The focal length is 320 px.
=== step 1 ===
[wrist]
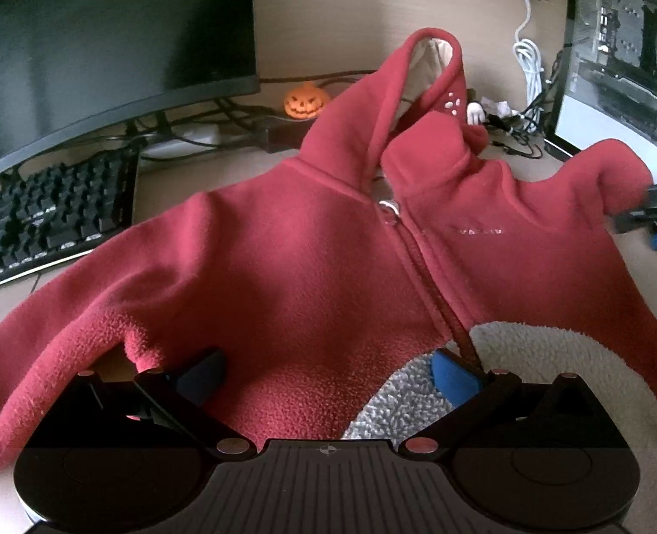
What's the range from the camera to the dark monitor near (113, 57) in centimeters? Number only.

20

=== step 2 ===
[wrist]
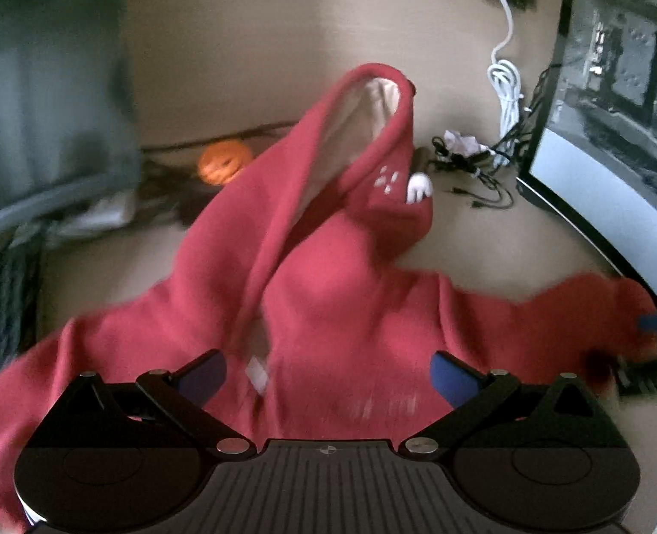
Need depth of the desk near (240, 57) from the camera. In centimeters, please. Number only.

28

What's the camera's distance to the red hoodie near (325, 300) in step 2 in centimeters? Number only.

21

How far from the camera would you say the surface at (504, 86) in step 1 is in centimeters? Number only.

45

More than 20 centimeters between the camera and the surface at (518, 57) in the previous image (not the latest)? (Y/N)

Y

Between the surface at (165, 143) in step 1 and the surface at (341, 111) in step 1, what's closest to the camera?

surface at (341, 111) in step 1

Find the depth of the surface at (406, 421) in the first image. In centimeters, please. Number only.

11

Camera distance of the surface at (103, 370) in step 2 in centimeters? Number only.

17

